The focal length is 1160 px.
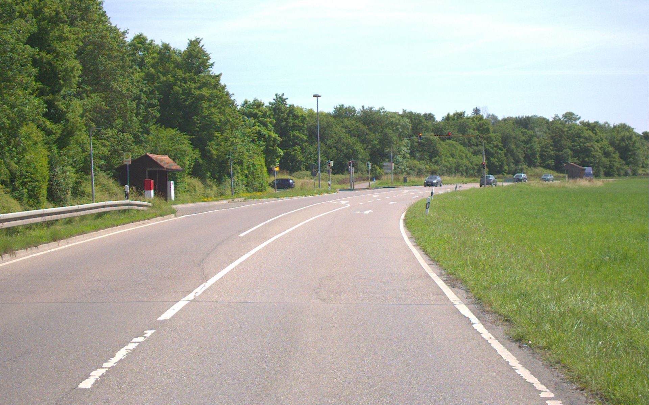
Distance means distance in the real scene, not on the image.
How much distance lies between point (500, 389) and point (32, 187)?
42.2m

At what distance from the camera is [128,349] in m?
10.3

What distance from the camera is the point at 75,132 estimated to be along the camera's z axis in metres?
56.9

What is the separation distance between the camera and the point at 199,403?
308 inches

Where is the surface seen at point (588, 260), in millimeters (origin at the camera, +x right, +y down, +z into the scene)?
(4569, 1064, 19864)

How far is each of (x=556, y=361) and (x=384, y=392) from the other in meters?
2.00

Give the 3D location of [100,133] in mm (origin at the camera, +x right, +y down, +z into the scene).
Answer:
(-12552, -3649, 65640)

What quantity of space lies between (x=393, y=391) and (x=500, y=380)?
3.35ft

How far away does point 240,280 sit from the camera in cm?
1749

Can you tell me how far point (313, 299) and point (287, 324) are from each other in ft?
8.93

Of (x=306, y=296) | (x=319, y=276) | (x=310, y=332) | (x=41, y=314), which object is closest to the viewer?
(x=310, y=332)

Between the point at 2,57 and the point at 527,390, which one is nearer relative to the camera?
the point at 527,390

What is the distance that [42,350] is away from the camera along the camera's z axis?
10.2m

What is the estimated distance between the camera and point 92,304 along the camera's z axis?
13.9m

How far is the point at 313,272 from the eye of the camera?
63.0 feet

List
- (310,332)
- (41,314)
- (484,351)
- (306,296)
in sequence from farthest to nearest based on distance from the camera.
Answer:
(306,296) → (41,314) → (310,332) → (484,351)

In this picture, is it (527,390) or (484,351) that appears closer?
(527,390)

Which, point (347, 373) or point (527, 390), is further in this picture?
point (347, 373)

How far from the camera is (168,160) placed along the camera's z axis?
2733 inches

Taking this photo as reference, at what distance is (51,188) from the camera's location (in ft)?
164

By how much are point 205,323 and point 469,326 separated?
279 cm

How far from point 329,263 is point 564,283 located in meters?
6.45

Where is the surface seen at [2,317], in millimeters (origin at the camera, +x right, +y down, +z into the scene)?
(-3517, 1299, 12748)
